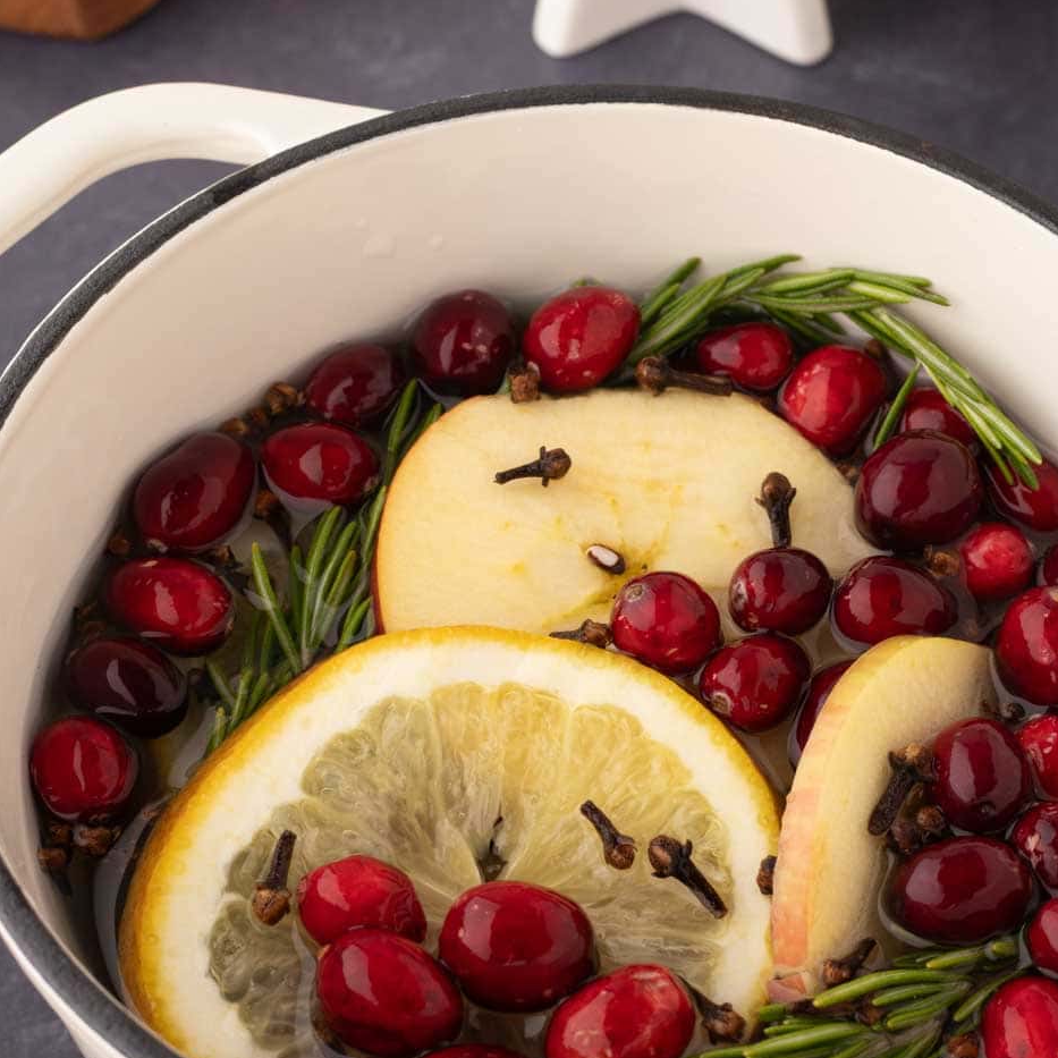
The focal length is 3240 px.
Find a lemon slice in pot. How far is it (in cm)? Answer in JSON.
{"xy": [450, 823], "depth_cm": 38.0}
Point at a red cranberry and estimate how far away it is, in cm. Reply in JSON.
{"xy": [515, 946], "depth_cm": 35.7}
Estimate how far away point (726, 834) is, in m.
0.374
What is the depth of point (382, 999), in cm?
35.5
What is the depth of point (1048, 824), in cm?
37.4
